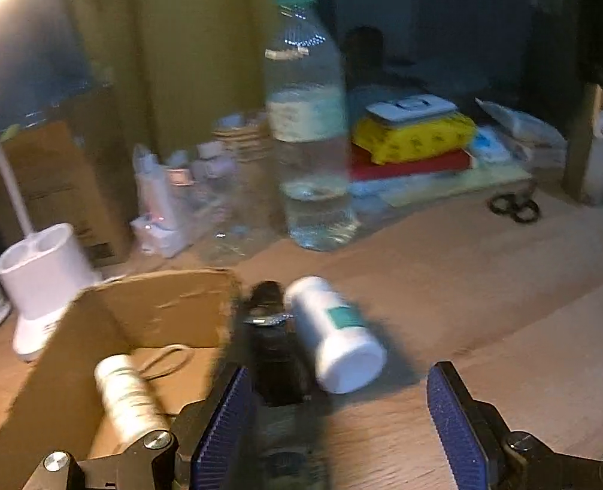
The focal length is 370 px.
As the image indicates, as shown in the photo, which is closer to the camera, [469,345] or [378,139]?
[469,345]

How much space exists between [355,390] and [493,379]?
0.090 metres

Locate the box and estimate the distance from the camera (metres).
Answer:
(62, 359), 0.193 metres

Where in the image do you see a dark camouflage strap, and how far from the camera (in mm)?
[293, 455], 176 mm

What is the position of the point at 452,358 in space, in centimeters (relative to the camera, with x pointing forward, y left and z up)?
(21.9, -9.8, -7.4)

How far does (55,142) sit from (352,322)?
0.293 m

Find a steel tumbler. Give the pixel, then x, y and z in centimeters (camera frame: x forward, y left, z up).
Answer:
(600, 143), at (28.6, -31.2, 11.6)

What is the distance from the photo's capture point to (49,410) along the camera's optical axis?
17.2 cm

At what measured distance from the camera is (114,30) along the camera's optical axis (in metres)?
0.329

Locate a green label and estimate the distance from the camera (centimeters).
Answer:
[347,316], 21.3 centimeters

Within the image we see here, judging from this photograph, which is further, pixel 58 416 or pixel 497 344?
pixel 497 344

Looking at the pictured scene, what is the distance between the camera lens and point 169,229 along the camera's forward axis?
0.351 meters

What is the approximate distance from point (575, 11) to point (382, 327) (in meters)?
1.047

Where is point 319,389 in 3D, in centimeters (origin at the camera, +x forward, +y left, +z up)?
(21.6, -1.0, -8.9)

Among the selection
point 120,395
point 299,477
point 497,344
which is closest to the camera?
point 299,477

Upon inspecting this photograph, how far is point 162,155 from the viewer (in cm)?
43.3

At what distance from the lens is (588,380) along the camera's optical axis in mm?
178

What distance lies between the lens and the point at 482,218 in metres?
0.346

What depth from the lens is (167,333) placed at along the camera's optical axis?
0.243 meters

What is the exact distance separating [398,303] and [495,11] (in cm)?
65.6

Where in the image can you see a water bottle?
(308, 131)

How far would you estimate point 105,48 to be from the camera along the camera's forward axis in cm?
33.2
